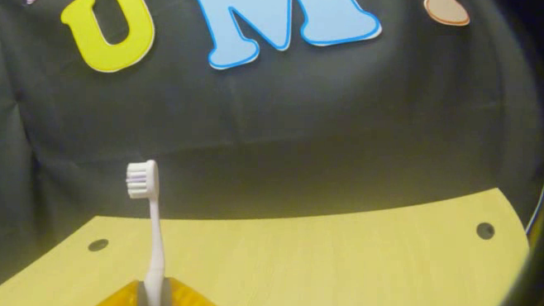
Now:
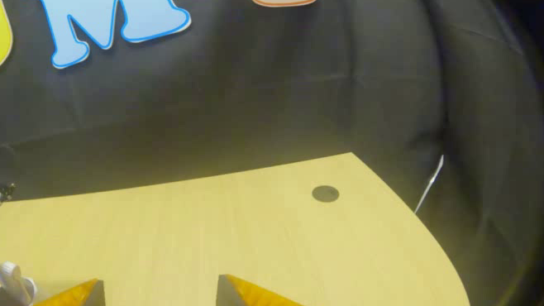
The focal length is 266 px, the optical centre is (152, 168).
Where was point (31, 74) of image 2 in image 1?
[177, 73]
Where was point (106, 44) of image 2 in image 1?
[281, 44]
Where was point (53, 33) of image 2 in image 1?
[210, 27]
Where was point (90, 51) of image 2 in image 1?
[260, 51]
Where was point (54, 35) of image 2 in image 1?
[211, 30]
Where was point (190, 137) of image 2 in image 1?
[369, 164]
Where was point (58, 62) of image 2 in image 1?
[217, 61]
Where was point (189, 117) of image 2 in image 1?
[372, 139]
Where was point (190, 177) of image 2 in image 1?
[359, 211]
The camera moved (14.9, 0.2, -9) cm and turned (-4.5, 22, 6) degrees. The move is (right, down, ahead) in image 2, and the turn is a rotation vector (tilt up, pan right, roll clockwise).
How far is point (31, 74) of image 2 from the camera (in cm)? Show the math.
Match in image 1: (177, 73)
Lens distortion: too large to triangulate
Depth by eye ≈ 62.4 cm
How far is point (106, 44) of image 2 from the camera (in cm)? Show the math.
Match in image 1: (281, 44)
Lens distortion: too large to triangulate
Depth by eye ≈ 52.4 cm
